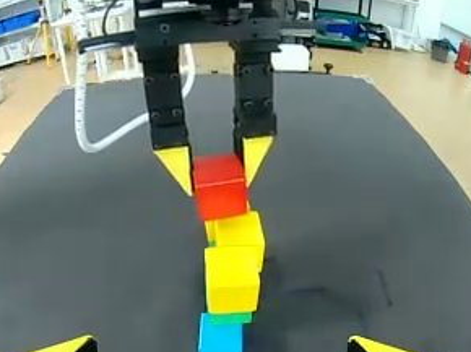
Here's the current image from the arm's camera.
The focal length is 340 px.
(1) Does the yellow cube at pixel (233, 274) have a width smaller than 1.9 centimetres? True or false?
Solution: false
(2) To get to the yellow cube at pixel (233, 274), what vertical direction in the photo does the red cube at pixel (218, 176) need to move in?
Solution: down
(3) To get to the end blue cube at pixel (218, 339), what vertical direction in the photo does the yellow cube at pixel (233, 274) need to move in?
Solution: down
